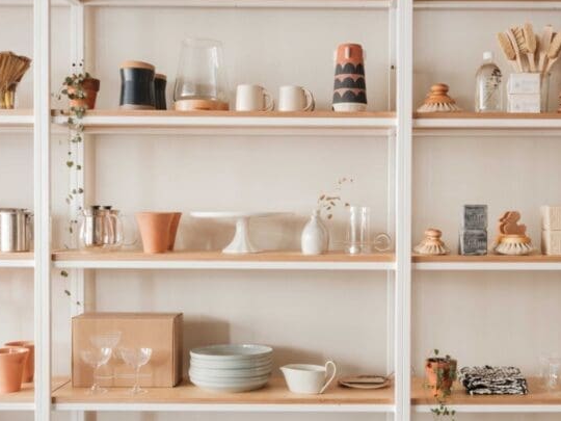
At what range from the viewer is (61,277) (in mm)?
2765

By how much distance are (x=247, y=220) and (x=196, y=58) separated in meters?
0.59

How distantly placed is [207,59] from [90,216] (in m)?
0.66

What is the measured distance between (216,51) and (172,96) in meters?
0.22

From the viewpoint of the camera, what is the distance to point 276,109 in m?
2.60

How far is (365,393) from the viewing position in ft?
7.93

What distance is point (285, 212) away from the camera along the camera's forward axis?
103 inches

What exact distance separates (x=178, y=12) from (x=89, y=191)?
73 centimetres

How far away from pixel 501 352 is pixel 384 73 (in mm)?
1117

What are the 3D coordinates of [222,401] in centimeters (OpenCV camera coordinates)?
(-18, 61, 234)

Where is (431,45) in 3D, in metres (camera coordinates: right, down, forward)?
(0.55, -0.60, 2.67)

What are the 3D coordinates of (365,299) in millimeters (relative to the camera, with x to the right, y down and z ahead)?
(314, 331, 2687)

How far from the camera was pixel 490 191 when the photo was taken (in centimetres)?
265

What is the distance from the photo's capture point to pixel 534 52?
2.52 metres

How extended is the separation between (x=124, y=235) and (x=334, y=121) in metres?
0.87

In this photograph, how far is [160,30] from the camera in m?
2.73

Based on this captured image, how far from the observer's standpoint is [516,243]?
236 cm

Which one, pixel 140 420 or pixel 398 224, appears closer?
pixel 398 224

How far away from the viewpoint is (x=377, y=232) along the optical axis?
2.68 meters

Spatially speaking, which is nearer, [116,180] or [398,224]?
[398,224]
